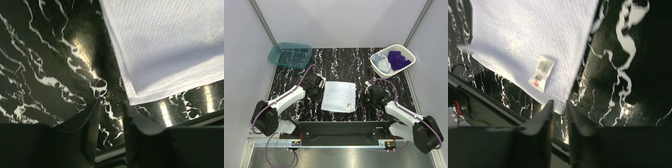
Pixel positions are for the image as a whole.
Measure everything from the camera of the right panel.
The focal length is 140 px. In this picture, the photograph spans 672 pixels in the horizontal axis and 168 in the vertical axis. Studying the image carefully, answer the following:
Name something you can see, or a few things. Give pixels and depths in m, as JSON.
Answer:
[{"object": "small label", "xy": [542, 71], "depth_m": 0.206}]

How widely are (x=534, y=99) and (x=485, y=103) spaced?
0.189 meters

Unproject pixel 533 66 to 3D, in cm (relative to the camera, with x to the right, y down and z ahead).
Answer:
(-4.4, -3.0, 21.6)

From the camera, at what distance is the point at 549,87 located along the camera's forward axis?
0.210 m

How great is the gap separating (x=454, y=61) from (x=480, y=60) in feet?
0.566

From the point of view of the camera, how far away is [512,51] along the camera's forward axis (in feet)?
0.764

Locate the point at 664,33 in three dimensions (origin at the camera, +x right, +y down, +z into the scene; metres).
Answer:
(0.093, -0.046, 0.122)

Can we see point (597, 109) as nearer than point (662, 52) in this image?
No

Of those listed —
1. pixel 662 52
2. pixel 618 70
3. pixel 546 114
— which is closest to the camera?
pixel 546 114

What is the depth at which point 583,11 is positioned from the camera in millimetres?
153

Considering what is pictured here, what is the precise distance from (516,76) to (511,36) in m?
0.067

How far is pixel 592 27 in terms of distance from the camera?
0.154 metres

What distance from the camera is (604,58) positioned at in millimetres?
157

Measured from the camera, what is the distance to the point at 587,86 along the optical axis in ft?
0.584

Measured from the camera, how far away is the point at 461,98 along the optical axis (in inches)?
15.72

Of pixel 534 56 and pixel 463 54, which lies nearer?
pixel 534 56

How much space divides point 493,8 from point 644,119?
0.908 feet

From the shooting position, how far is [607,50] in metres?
0.152
